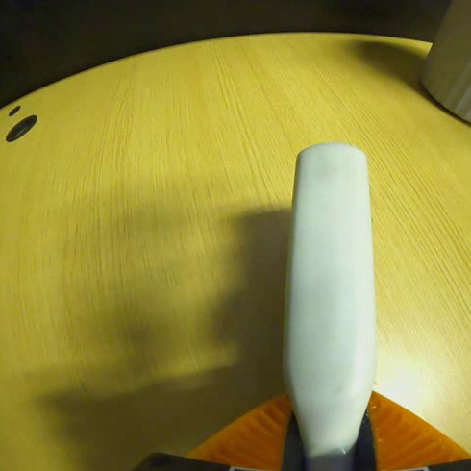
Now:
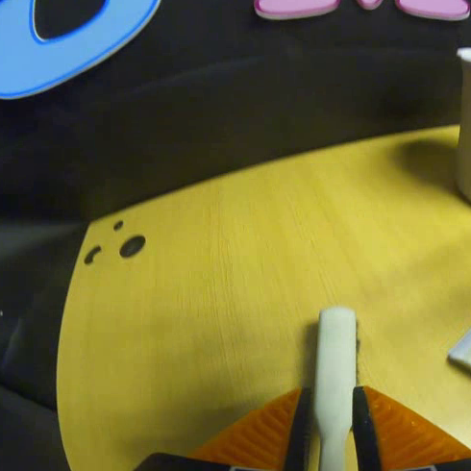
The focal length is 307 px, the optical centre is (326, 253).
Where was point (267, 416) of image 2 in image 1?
on the gripper
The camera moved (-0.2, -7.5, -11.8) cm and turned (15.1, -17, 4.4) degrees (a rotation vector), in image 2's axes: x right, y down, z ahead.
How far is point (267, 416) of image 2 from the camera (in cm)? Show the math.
Same point in image 1: it moves with the camera, so can't triangulate
Depth ≈ 11.0 cm
